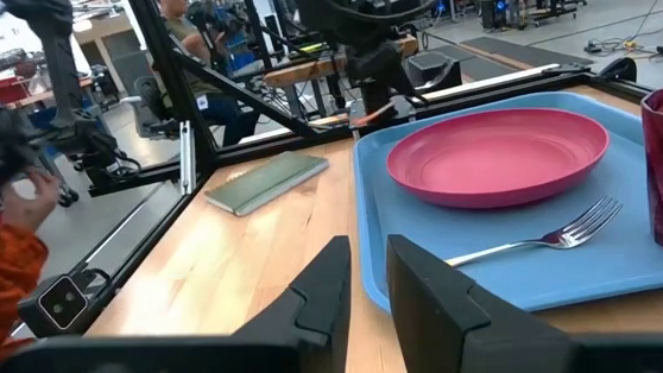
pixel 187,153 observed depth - 0.730 m
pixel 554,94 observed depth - 0.593 m
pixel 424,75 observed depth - 2.176 m
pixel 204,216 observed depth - 0.606 m
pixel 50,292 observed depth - 0.396 m
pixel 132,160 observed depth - 0.871 m
